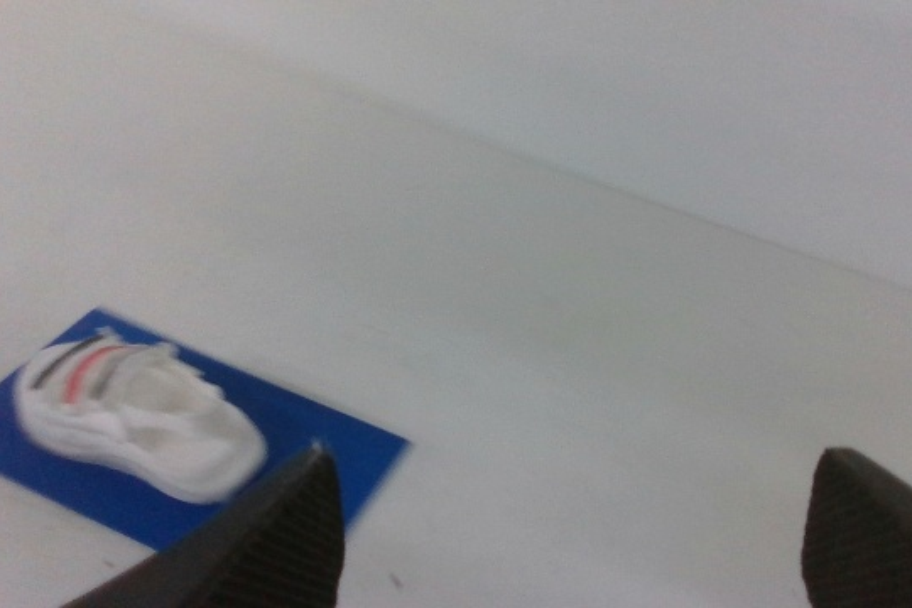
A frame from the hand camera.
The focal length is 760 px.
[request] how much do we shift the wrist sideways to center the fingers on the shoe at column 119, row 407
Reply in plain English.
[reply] From here, 19.3 centimetres to the left.
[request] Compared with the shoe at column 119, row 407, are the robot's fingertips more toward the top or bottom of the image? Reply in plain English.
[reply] The robot's fingertips are closer to the bottom edge than the shoe at column 119, row 407.
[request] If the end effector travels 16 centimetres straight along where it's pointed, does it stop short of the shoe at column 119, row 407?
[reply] yes
